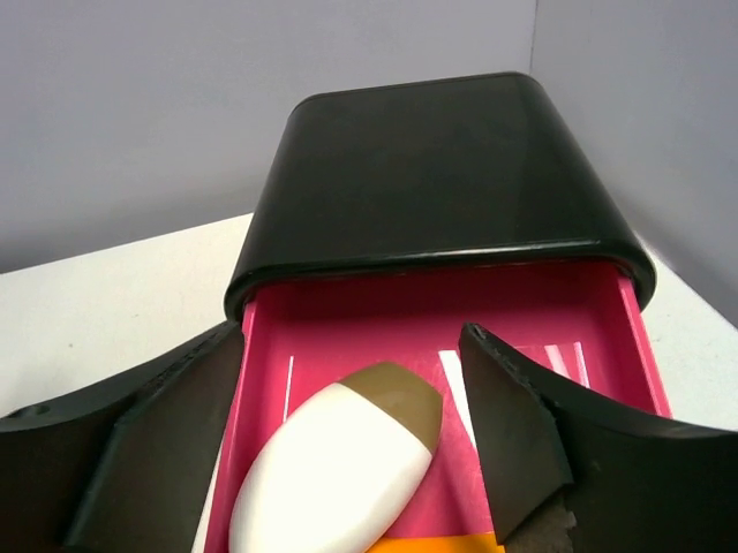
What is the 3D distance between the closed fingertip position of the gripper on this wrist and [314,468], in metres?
0.060

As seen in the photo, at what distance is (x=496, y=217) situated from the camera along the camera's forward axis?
0.655 ft

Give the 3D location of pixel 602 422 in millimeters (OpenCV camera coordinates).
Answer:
(36, 22, 70)

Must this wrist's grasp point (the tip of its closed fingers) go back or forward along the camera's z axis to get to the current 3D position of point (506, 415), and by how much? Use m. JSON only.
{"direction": "back", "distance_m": 0.048}

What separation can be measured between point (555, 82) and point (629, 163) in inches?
5.92

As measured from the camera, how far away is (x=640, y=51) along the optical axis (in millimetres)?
397

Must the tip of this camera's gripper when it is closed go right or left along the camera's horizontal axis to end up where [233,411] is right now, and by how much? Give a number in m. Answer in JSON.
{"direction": "left", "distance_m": 0.050}

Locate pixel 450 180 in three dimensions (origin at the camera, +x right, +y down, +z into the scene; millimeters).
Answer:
(40, -52, 225)

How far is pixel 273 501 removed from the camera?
0.542ft

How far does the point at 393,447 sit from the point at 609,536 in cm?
11.5

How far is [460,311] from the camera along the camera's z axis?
0.701 ft

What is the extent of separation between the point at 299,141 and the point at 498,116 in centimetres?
12.1

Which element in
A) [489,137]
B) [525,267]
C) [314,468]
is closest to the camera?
[314,468]

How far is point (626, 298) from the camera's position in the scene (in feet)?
0.604

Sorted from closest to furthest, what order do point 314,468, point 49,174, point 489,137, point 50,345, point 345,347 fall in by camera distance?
1. point 314,468
2. point 345,347
3. point 489,137
4. point 50,345
5. point 49,174

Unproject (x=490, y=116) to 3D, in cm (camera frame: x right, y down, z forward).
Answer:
(7.2, -9.9, 26.7)

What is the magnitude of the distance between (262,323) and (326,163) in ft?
0.329

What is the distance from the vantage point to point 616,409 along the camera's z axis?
0.080m

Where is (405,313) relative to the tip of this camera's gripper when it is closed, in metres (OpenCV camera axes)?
(0.024, -0.002, 0.068)

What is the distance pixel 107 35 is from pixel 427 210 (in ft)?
1.408

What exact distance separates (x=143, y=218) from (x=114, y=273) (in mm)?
98

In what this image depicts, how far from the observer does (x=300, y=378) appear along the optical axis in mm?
217

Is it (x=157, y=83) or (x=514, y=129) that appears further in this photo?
(x=157, y=83)

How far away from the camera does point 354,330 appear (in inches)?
8.73

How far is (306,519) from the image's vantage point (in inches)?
6.26

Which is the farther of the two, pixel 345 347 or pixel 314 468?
pixel 345 347

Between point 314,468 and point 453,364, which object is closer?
point 314,468
